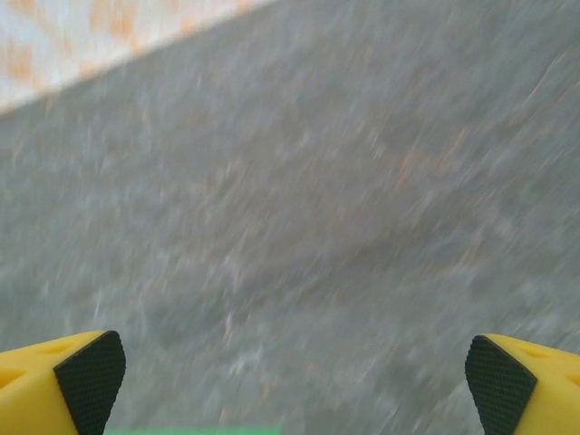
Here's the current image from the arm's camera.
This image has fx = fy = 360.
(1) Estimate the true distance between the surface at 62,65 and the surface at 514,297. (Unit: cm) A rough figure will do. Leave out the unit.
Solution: 52
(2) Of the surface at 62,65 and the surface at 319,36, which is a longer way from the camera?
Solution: surface at 62,65
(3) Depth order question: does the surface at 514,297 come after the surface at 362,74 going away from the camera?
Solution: No
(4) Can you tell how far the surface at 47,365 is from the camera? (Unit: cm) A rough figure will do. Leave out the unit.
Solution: 7
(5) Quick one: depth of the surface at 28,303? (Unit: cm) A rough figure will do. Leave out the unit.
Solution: 30
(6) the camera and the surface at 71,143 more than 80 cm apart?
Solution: No
